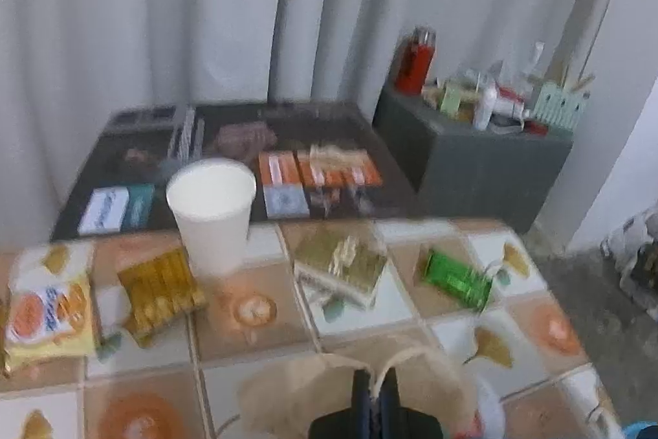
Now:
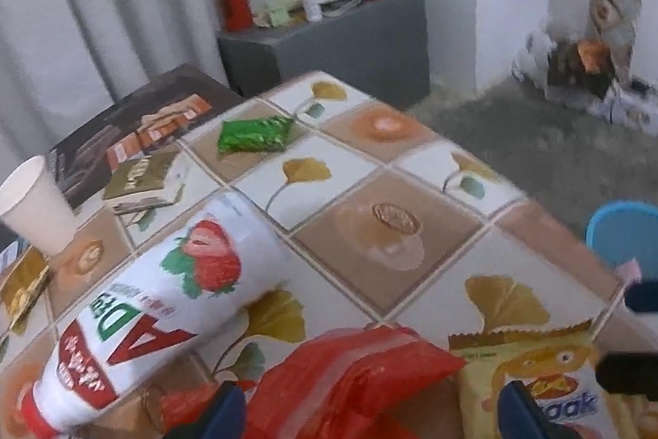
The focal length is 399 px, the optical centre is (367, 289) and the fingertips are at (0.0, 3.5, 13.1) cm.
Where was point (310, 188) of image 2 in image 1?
[495, 370]
